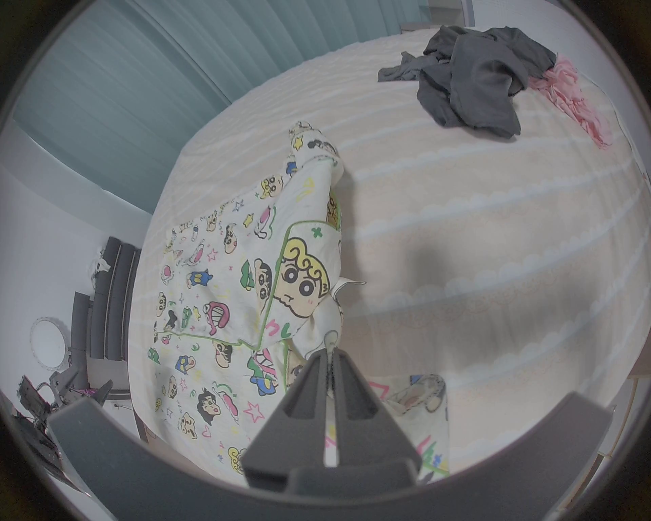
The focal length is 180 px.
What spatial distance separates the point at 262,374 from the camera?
0.544ft

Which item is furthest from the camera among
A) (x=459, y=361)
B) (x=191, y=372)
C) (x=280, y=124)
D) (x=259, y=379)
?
(x=280, y=124)

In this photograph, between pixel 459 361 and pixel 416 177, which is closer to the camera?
pixel 459 361

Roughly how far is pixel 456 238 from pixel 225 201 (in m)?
0.376

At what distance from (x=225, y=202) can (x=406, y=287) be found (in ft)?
1.112

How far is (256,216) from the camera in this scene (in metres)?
0.233

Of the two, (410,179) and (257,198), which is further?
(257,198)

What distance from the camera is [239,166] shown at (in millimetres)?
338

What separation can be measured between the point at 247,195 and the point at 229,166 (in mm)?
186

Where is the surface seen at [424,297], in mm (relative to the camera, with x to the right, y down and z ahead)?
(88, 33, 141)

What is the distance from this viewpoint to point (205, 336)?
193mm

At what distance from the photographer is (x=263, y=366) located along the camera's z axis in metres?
0.168

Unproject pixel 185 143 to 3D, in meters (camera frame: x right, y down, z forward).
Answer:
(-1.159, -0.972, 1.036)

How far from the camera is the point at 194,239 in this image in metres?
0.311

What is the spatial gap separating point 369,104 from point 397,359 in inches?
15.58

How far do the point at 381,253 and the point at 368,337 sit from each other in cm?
8.0

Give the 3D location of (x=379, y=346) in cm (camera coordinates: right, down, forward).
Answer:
(4.8, 7.6, 14.2)

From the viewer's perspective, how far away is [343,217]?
195 mm

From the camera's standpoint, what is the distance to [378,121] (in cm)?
22.8

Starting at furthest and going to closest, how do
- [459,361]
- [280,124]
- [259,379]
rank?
[280,124] → [259,379] → [459,361]

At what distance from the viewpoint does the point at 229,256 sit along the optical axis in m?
0.246

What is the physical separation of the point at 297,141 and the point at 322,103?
20.9cm
